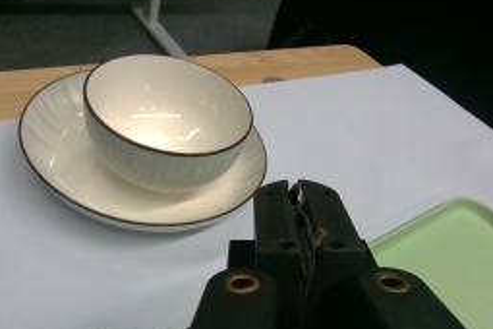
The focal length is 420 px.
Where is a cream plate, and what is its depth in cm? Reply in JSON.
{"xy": [128, 208], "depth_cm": 29.3}
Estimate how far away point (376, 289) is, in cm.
7.2
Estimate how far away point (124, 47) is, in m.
1.616
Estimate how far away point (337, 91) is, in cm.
53.1
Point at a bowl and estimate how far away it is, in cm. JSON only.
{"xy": [169, 113], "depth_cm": 32.8}
